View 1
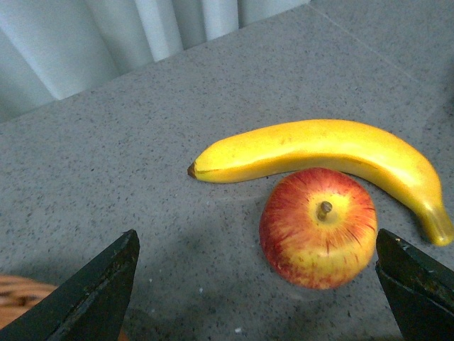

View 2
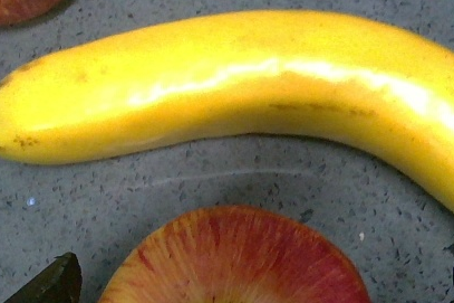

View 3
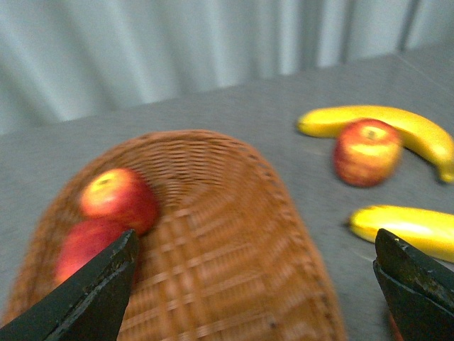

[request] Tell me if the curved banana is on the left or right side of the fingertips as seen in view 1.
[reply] Right.
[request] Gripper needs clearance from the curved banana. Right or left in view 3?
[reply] Left.
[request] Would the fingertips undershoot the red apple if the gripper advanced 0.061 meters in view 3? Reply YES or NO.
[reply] YES.
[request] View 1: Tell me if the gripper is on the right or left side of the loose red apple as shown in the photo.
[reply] Left.
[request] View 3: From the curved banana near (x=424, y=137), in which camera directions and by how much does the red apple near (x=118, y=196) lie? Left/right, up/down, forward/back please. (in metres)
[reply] 0.340 meters left; 0.064 meters down; 0.061 meters back.
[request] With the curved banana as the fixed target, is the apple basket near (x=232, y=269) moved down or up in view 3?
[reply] Up.
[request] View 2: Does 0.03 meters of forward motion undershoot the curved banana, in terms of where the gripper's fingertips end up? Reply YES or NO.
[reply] YES.
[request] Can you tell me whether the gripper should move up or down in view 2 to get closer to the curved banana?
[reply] Up.
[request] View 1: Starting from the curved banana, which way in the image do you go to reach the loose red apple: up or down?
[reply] Down.
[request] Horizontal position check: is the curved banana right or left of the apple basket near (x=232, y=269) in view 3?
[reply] Right.
